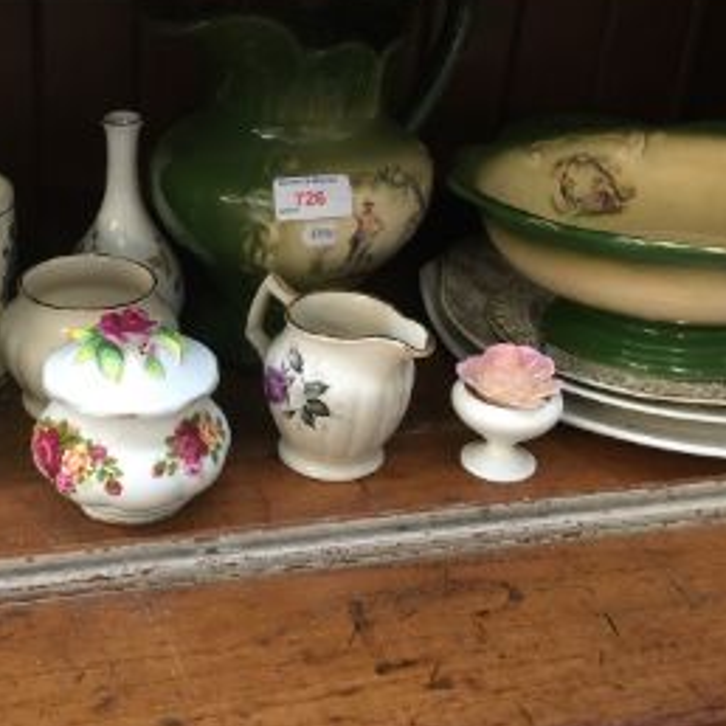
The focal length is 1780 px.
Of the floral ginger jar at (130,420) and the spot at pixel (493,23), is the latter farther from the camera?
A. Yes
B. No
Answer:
A.
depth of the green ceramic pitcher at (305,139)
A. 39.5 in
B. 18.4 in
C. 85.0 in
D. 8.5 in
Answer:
A.
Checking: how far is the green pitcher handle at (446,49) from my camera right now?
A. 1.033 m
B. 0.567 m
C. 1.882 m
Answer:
A.
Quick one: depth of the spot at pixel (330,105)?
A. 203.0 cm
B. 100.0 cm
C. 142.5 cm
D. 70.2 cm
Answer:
B.
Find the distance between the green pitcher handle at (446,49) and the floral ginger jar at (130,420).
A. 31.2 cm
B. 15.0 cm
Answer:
A.
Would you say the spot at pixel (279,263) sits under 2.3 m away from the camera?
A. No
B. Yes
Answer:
B.
